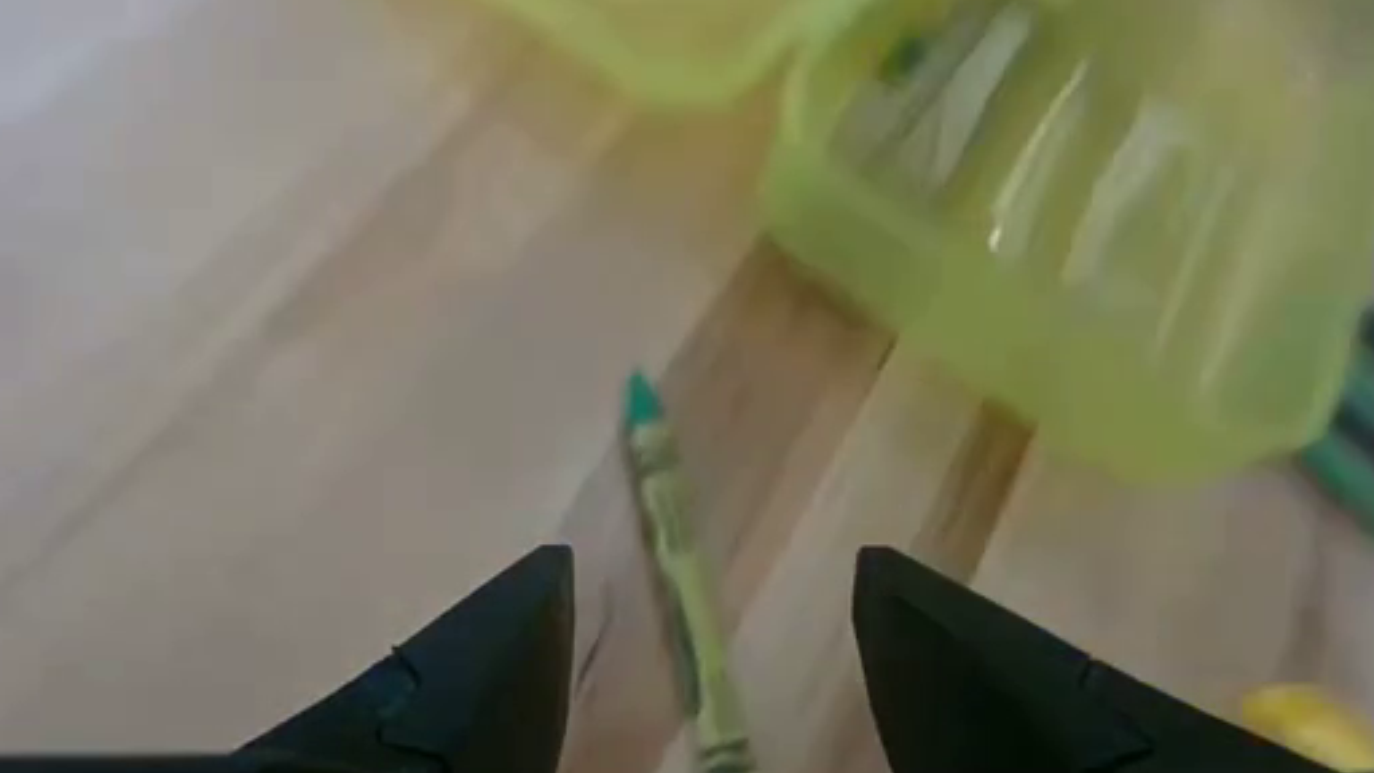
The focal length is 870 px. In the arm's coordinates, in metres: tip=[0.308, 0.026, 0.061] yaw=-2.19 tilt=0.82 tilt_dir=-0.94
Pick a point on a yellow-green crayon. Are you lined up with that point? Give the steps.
Yellow-green crayon: at (709, 699)
Where the gripper would land, going straight down: (589, 676)
Offset right in the image ≈ 0.025 m
Offset up in the image ≈ -0.002 m
Image right, in the arm's axes = (cos(yaw), sin(yaw)) = (cos(-2.19), sin(-2.19)) = (-0.580, -0.814)
Image up, in the arm's axes = (-sin(yaw), cos(yaw)) = (0.814, -0.580)
Move = offset right × image right + offset up × image up = 0.025 × (-0.580, -0.814) + (-0.002) × (0.814, -0.580) = (-0.016, -0.019) m
Goal = tip + move = (0.308, 0.026) + (-0.016, -0.019) = (0.292, 0.007) m
Length of the move = √((-0.016)² + (-0.019)²) = 0.025 m
Lined up (within 0.02 m)? 0.025 ≥ 0.02, so no
